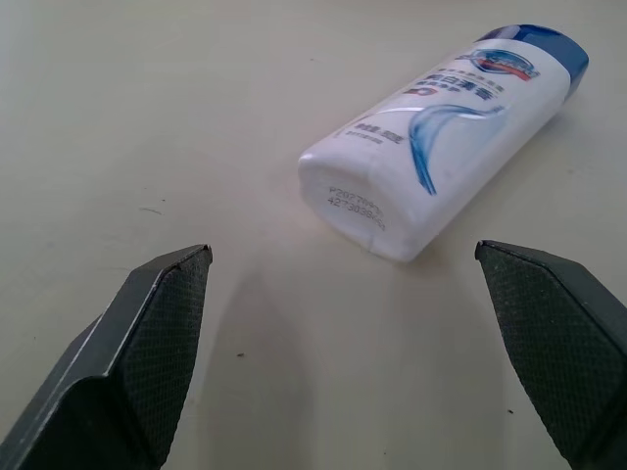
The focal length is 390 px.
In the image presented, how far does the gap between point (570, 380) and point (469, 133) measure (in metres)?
0.076

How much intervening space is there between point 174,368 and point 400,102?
4.01 inches

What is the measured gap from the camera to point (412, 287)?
4.42 inches

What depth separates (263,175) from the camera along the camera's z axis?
5.57 inches

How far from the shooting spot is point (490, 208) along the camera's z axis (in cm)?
13.0

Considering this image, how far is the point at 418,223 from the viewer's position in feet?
0.334

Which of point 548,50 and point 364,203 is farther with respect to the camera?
point 548,50

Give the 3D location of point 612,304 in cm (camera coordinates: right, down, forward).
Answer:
(5.1, 1.2, 6.4)

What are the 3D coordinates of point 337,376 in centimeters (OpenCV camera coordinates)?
(0.8, 3.6, 9.8)

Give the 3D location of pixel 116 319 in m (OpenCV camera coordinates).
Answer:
(-0.031, 0.014, 0.063)

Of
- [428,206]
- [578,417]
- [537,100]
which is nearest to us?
[578,417]

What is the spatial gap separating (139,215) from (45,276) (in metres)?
0.033

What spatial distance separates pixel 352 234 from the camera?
12.2cm

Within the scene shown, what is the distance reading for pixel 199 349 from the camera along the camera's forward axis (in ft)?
0.330

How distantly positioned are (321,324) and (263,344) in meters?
0.017

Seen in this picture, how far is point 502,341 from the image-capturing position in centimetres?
9.5

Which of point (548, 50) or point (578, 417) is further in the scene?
point (548, 50)

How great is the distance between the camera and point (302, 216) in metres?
0.131

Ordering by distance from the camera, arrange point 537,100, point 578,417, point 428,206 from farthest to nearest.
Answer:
1. point 537,100
2. point 428,206
3. point 578,417

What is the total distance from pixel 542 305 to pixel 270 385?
0.063 metres

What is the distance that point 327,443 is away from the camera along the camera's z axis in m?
0.088

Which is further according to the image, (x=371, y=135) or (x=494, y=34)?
(x=494, y=34)

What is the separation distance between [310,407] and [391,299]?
3.7 cm
